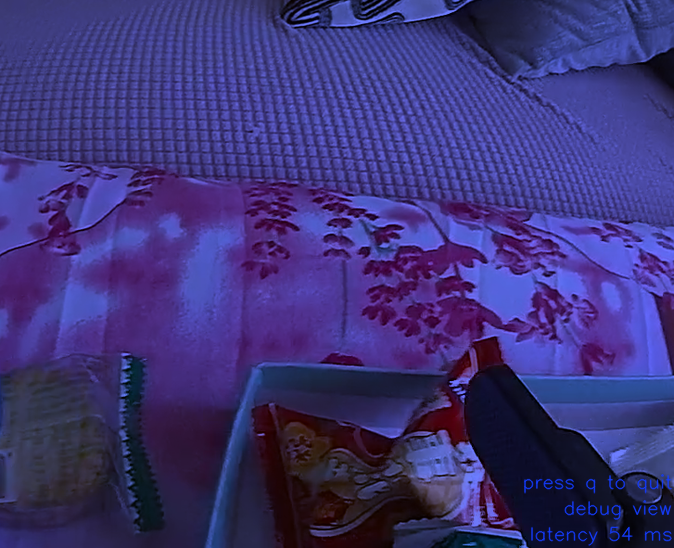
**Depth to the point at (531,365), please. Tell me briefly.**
Around 8.9 inches.

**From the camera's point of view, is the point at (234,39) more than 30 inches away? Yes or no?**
No.

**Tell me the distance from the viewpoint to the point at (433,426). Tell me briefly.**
Somewhere near 5.9 inches.

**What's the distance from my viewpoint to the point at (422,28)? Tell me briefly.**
About 16.0 inches from the camera.

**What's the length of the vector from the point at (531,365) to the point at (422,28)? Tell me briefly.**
Straight line: 11.3 inches.

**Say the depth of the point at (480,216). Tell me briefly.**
Estimated at 11.5 inches.

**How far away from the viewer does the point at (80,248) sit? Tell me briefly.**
8.8 inches from the camera.

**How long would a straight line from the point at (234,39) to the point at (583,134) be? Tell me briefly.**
9.9 inches

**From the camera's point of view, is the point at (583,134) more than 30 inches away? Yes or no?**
No.

